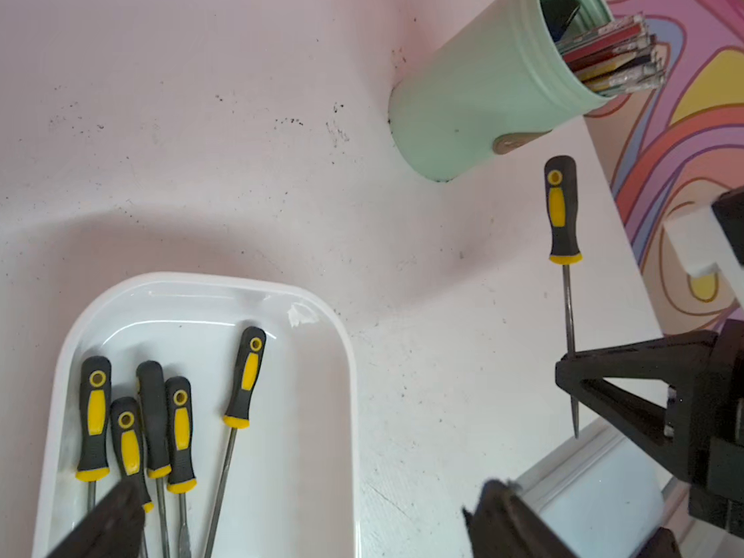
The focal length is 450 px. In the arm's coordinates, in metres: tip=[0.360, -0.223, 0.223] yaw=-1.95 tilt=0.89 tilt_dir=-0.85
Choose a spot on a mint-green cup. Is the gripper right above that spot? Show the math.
Mint-green cup: pixel (497, 88)
Where the gripper would land: (142, 438)
Offset right in the picture ~ 0.213 m
Offset up in the picture ~ 0.228 m
Picture right, in the arm's axes = (cos(yaw), sin(yaw)) = (cos(-1.95), sin(-1.95)) = (-0.370, -0.929)
Picture up, in the arm's axes = (-sin(yaw), cos(yaw)) = (0.929, -0.370)
Move = offset right * picture right + offset up * picture up = 0.213 * (-0.370, -0.929) + 0.228 * (0.929, -0.370) = (0.133, -0.282) m
Goal = tip + move = (0.360, -0.223) + (0.133, -0.282) = (0.493, -0.505) m
Length of the move = sqrt(0.133**2 + (-0.282)**2) = 0.312 m
Lined up (within 0.02 m)? 0.312 >= 0.02, so no
